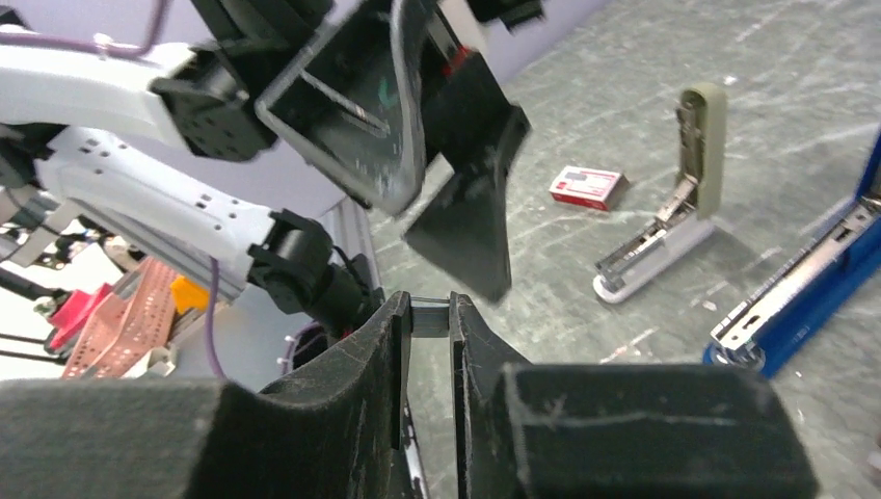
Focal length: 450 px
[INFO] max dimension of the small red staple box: 3 in.
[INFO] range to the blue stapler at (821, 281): 11 in.
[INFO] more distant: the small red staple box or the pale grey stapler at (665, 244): The small red staple box.
